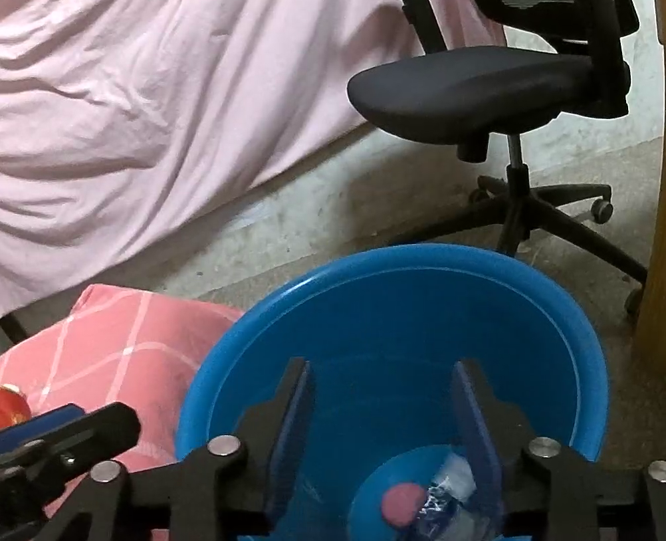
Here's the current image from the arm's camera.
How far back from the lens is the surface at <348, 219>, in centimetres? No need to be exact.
I'd say 121 centimetres.
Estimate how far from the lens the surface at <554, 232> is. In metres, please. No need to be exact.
I'd estimate 0.77 metres.
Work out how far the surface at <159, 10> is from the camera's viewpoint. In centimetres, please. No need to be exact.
About 79 centimetres.
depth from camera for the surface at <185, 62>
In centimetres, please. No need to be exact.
86 centimetres or so.
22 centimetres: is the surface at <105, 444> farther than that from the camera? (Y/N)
N
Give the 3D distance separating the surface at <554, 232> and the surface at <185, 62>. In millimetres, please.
Approximately 940 millimetres.
